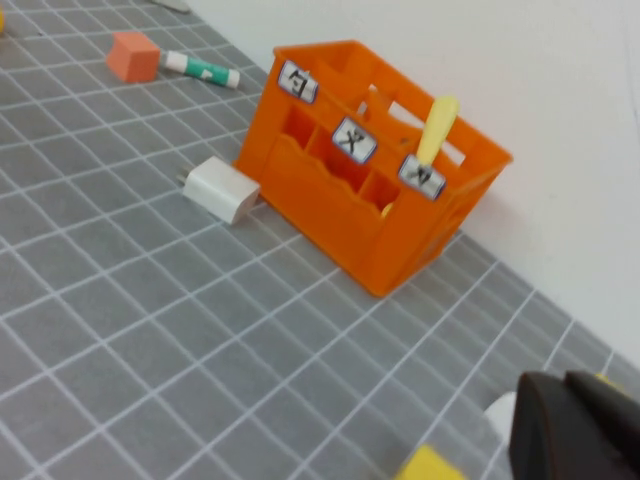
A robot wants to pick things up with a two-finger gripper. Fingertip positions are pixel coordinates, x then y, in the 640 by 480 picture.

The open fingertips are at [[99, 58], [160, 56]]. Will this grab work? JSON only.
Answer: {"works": true}

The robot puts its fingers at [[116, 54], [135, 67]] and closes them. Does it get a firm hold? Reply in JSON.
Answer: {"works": false, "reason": "too_narrow"}

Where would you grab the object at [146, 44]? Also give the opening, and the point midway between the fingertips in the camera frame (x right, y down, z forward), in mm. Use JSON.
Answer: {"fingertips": [[96, 49], [169, 66]], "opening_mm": 72, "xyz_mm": [-186, -197, 615]}

